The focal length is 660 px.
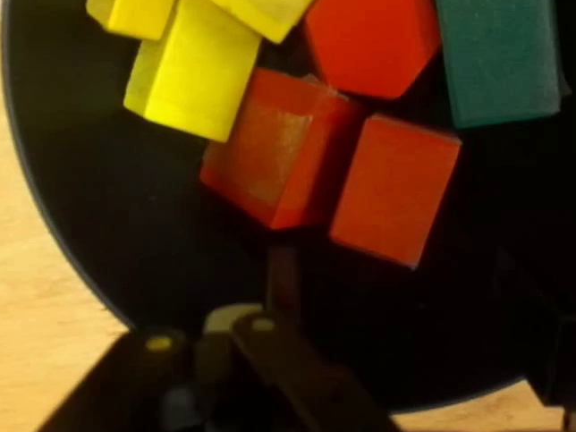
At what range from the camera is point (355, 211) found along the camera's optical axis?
0.613 ft

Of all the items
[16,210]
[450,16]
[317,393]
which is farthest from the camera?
[16,210]

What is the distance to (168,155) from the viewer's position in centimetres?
19.9

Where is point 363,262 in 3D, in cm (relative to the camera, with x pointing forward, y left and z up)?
(21.4, -2.5, -1.5)

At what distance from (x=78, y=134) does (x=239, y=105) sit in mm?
46

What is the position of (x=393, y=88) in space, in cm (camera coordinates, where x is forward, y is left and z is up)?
(18.4, -3.0, 3.6)

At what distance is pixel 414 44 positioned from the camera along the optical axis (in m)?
0.181

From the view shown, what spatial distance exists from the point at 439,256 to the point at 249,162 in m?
0.069

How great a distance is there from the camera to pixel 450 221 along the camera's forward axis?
214 millimetres

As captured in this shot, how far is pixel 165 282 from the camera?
0.587 feet

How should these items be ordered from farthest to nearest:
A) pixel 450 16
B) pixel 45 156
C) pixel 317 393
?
pixel 450 16
pixel 45 156
pixel 317 393

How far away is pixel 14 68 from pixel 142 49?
0.037 meters

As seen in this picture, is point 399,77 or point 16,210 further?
point 16,210

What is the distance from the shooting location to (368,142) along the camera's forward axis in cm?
18.1

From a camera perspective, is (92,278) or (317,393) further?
(92,278)

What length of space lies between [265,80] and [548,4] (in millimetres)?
77

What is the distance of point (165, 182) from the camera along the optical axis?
0.198m

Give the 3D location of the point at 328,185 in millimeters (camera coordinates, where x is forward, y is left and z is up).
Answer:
(195, -12, 9)

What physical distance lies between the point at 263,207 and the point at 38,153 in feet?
0.204

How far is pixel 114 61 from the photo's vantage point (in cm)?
17.8

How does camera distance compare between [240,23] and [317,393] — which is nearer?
[317,393]

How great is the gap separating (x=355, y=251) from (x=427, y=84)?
58 mm

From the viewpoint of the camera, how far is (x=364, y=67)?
7.23 inches
